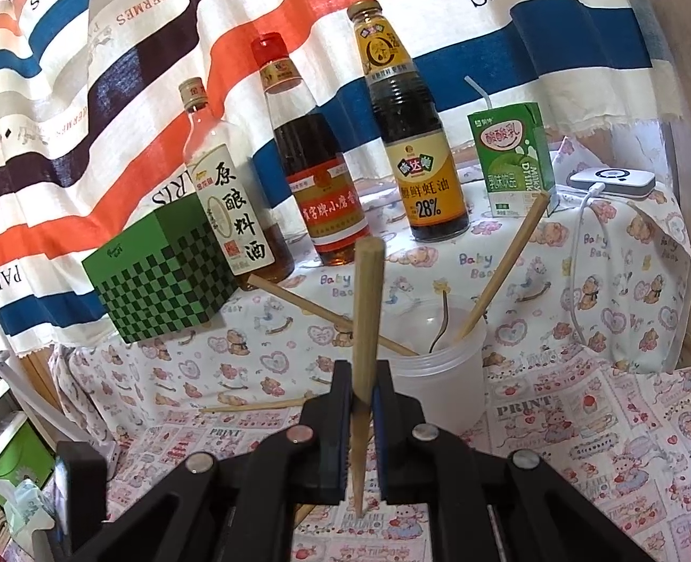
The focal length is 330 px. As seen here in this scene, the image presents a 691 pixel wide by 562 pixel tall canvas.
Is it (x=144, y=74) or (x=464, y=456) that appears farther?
(x=144, y=74)

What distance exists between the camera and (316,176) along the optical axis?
29.8 cm

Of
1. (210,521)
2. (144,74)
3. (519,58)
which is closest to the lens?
(210,521)

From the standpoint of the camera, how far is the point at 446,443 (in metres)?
0.07

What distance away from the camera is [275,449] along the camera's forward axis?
70 millimetres

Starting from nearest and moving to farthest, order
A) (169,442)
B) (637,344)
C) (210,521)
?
(210,521)
(637,344)
(169,442)

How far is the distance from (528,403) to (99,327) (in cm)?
62.5

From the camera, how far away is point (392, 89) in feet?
0.81

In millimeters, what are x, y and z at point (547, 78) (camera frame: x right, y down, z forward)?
(157, -162, 184)

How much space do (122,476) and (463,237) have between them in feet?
1.78

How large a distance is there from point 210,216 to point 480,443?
352 mm

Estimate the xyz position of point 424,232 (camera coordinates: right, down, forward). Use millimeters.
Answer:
(74, -46, 297)

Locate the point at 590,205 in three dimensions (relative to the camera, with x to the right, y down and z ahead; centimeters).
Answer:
(23.1, -7.3, 23.9)

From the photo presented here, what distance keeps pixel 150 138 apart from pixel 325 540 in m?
0.49

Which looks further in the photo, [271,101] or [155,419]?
[155,419]

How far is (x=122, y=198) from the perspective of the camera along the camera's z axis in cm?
37.4

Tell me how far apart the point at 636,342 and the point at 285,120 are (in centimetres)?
46.4

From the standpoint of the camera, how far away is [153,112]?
33.1 centimetres

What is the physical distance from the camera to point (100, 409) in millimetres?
470

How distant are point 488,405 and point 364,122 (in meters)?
0.30

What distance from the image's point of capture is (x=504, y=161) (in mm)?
265

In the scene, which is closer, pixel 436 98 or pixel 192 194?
pixel 436 98

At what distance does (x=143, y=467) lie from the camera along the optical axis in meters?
0.33
